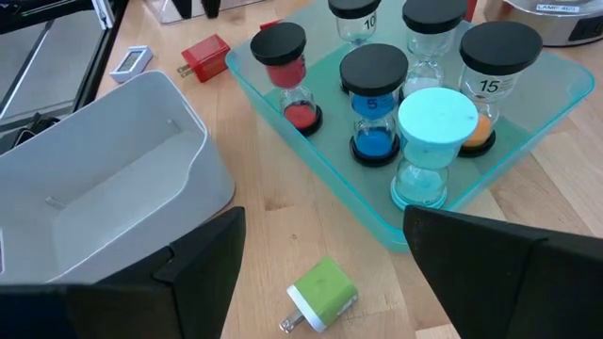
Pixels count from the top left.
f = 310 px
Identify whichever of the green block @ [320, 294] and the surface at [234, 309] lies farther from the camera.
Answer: surface at [234, 309]
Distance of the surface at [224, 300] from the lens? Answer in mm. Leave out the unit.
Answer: 85
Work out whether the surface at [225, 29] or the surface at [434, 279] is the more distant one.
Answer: surface at [225, 29]
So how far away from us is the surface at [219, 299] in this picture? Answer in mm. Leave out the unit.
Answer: 81
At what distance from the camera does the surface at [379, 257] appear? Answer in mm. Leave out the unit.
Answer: 237
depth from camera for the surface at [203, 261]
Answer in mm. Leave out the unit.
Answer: 72
